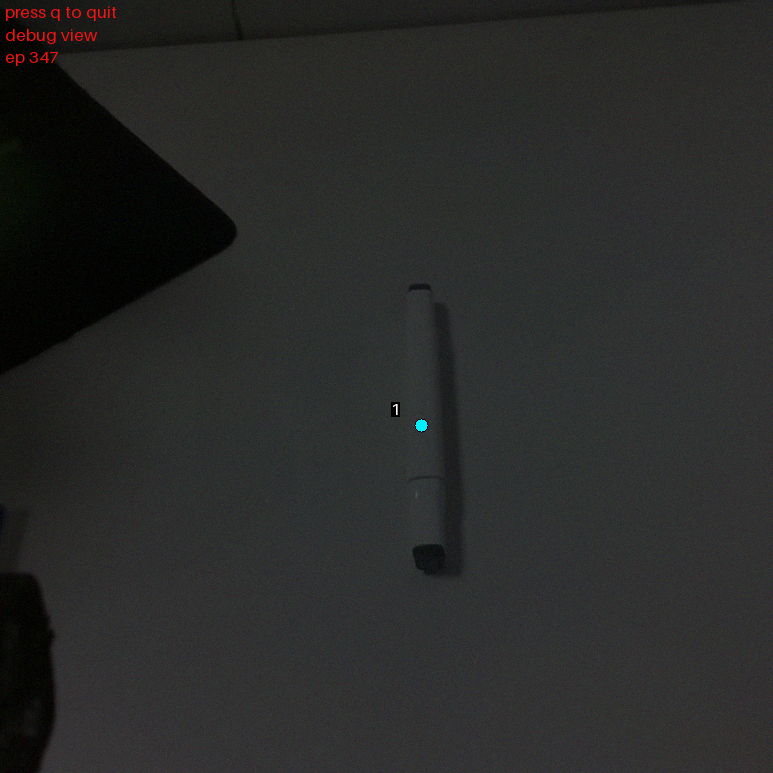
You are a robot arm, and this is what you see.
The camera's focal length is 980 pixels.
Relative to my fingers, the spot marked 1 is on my right.
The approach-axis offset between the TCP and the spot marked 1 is 29.6 centimetres.
